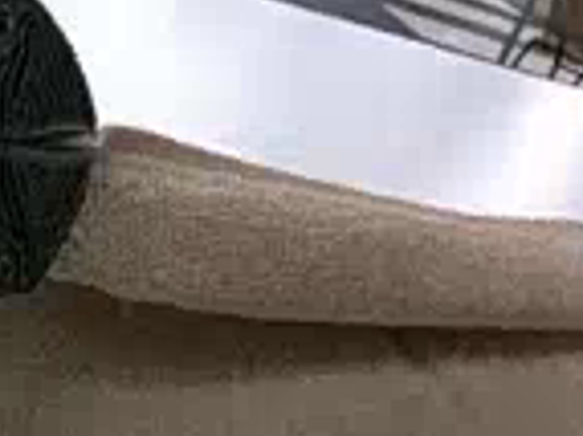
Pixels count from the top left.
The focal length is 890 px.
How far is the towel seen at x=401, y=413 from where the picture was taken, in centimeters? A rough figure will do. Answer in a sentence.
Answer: Looking through the camera, the towel seen at x=401, y=413 is about 31 centimeters away.
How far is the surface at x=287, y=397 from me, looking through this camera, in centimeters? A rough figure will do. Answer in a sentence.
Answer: From where the picture was taken, the surface at x=287, y=397 is about 30 centimeters away.
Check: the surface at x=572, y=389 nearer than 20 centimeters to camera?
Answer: no
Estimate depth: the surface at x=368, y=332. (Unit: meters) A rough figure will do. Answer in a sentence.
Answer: The range from the camera to the surface at x=368, y=332 is 0.35 meters.
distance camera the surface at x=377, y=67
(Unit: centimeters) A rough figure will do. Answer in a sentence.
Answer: In camera coordinates, the surface at x=377, y=67 has a depth of 70 centimeters.
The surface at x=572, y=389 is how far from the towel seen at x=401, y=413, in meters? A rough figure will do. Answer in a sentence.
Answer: A string stretched from the towel seen at x=401, y=413 to the surface at x=572, y=389 would measure 0.10 meters.
